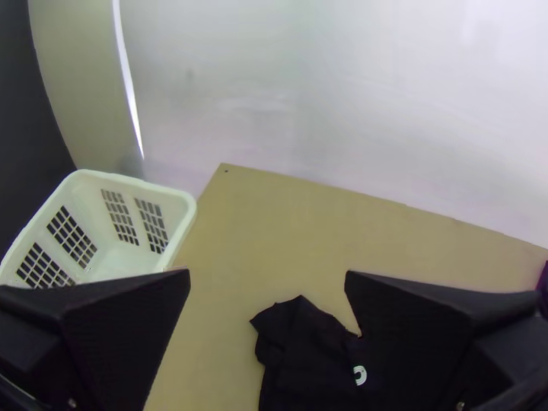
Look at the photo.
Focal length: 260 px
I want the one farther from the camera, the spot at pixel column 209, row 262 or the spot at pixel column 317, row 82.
Comparing the spot at pixel column 209, row 262 with the spot at pixel column 317, row 82, the object at greater depth is the spot at pixel column 317, row 82.

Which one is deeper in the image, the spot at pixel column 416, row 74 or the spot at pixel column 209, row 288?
Seen from the camera, of the spot at pixel column 209, row 288 and the spot at pixel column 416, row 74 the further one is the spot at pixel column 416, row 74.

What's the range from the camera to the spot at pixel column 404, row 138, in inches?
The picture puts the spot at pixel column 404, row 138 at a depth of 22.6 inches.

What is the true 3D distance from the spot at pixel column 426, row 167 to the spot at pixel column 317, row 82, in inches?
The vector from the spot at pixel column 426, row 167 to the spot at pixel column 317, row 82 has a length of 14.0 inches.

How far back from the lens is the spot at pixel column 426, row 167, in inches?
The range from the camera to the spot at pixel column 426, row 167 is 23.8 inches.

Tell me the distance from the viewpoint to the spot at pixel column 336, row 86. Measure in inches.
The camera sees the spot at pixel column 336, row 86 at a depth of 21.2 inches.

